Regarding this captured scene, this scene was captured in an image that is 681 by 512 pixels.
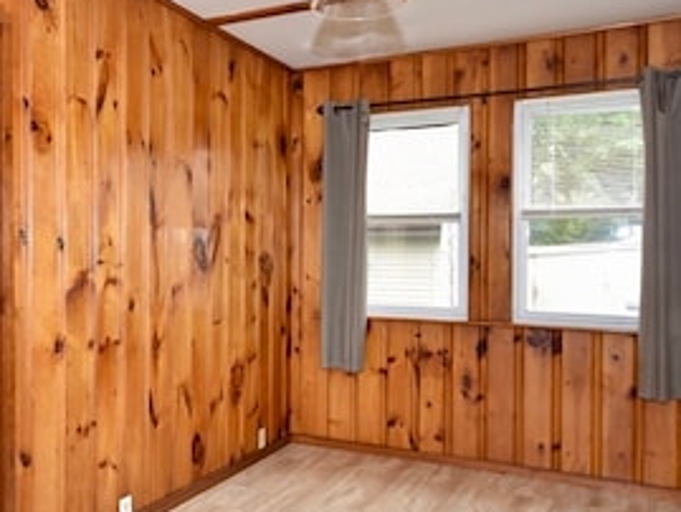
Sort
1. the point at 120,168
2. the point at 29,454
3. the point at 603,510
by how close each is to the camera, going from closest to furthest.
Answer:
the point at 29,454
the point at 120,168
the point at 603,510

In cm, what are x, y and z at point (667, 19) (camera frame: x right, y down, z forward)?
(156, -118, 388)

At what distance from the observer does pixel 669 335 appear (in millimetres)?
3790

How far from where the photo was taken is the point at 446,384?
4.26 m

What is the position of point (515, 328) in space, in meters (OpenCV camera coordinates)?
(0.92, 0.40, 4.13)

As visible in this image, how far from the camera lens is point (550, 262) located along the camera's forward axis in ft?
13.5

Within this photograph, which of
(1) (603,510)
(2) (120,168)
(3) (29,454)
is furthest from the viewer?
(1) (603,510)

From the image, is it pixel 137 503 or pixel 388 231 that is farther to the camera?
pixel 388 231

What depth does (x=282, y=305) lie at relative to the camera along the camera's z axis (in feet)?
14.9

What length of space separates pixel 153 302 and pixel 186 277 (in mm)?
306

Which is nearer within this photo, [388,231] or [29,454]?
[29,454]

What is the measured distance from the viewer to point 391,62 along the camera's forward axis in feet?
14.4

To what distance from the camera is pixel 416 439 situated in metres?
4.31

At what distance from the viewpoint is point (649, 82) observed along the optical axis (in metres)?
3.80

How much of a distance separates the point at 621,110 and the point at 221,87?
6.89ft

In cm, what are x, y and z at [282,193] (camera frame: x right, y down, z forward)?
(-40, -40, 450)

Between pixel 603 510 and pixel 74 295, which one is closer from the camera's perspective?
pixel 74 295

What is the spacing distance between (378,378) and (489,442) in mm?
706

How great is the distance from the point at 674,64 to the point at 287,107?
2.09 meters

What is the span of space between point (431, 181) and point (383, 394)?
4.30 ft

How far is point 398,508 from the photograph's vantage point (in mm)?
3499

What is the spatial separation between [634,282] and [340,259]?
1.54m

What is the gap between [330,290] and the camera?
4.39 m
